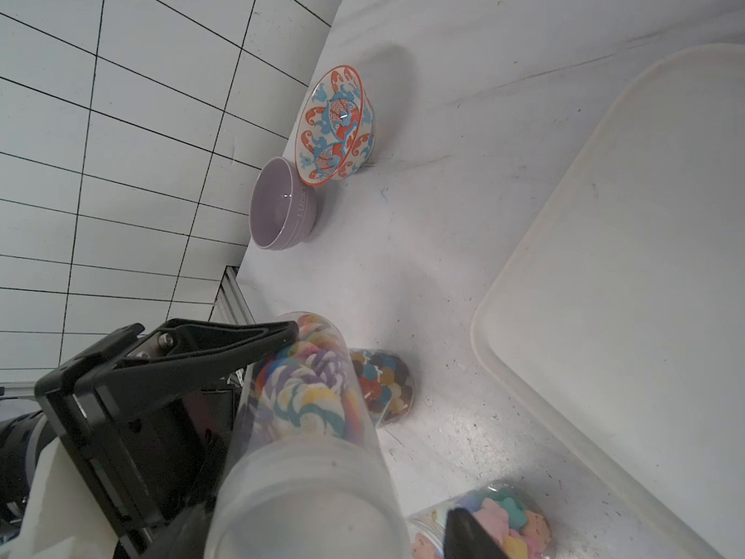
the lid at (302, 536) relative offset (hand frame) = Left by 0.6 centimeters / down by 0.3 centimeters / back by 0.0 centimeters.
